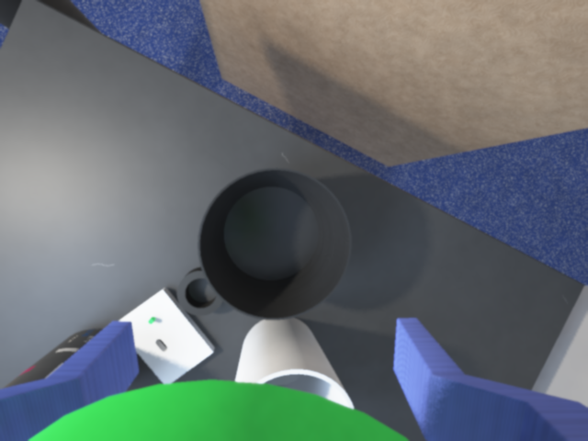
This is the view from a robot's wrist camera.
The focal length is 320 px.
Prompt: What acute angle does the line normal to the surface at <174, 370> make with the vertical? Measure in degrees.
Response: 0°.

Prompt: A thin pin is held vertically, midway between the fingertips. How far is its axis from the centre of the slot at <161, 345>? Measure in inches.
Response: 6.0 inches.

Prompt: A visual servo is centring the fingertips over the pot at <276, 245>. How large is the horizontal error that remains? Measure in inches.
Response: 0.6 inches.

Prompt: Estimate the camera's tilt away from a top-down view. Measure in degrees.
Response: 8°.

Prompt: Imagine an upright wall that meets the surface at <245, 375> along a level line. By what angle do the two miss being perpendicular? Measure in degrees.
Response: 86°.

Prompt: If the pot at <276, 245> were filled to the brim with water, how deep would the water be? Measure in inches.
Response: 3.1 inches.

